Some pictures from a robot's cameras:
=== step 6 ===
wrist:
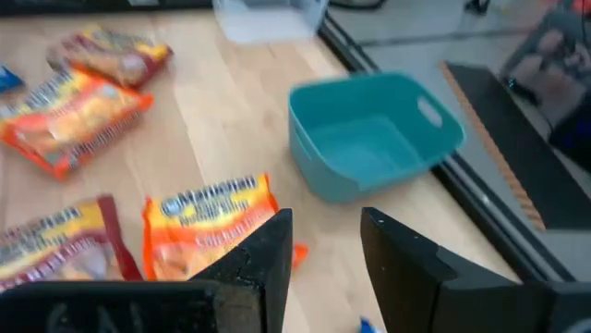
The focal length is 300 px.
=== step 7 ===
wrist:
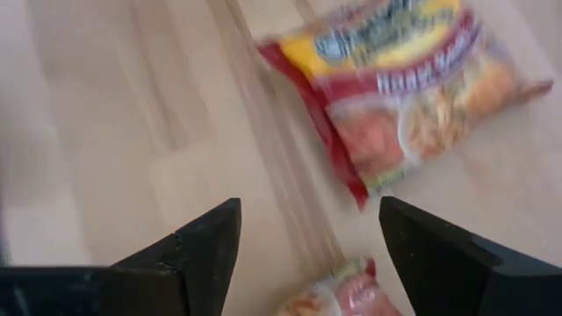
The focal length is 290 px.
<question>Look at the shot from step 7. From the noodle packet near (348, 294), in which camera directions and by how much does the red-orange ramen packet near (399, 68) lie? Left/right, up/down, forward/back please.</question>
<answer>right by 3.5 cm / up by 12.1 cm / forward by 2.1 cm</answer>
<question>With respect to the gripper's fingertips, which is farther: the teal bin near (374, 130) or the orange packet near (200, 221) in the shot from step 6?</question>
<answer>the teal bin</answer>
